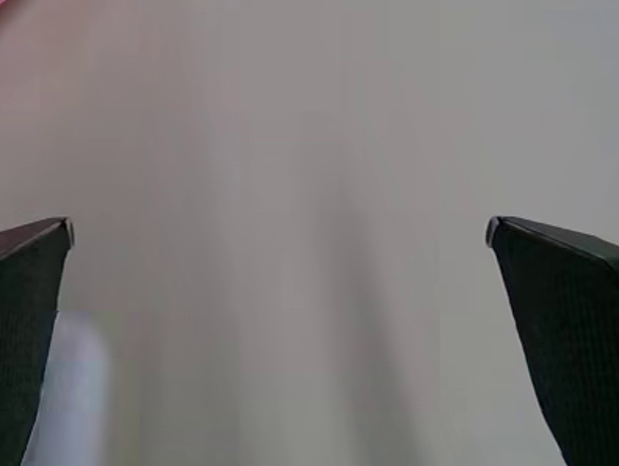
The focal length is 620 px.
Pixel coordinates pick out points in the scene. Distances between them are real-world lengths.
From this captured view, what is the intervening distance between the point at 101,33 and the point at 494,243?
16.3 centimetres

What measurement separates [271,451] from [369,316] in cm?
4.3

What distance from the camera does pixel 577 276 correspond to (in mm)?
83

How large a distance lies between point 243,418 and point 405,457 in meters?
0.039

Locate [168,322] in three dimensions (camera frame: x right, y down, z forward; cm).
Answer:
(-3.8, 2.4, 16.5)

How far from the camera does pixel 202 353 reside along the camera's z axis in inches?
6.41

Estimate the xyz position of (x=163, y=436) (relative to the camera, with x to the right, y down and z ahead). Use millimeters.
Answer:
(-36, 50, 152)

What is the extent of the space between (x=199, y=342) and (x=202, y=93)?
84mm

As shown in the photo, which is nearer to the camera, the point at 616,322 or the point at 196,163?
the point at 616,322

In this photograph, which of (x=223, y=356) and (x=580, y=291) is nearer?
(x=580, y=291)

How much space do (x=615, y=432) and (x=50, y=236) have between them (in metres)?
0.077

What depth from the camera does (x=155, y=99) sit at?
19.9 cm

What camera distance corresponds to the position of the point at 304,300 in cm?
17.2

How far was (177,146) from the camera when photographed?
0.191m

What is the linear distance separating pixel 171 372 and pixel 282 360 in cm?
2.9

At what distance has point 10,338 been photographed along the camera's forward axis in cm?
7.3

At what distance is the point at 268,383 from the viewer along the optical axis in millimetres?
161

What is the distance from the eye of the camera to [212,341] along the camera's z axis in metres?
0.165

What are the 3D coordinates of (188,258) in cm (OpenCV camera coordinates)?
(-3.4, 0.7, 17.4)

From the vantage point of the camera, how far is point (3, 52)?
0.201 metres

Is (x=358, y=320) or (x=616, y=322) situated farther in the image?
(x=358, y=320)
